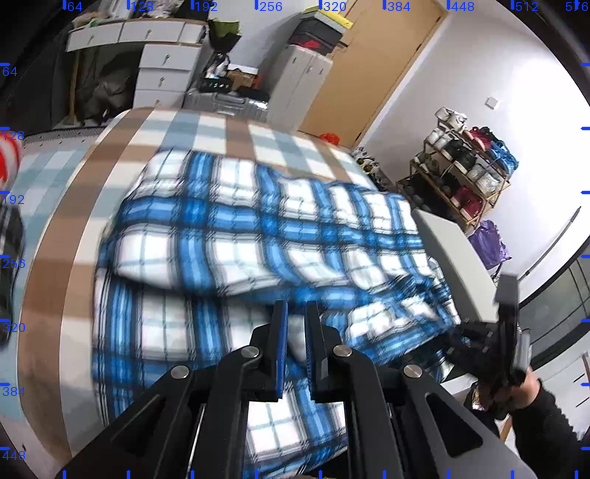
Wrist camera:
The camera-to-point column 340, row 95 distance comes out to 161.3 cm.
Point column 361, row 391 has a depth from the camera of 5.2 cm.
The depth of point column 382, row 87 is 158.7 cm.
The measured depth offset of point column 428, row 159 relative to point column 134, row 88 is 61.8 cm.
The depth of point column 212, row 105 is 87.7 cm.
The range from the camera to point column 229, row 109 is 92.7 cm.
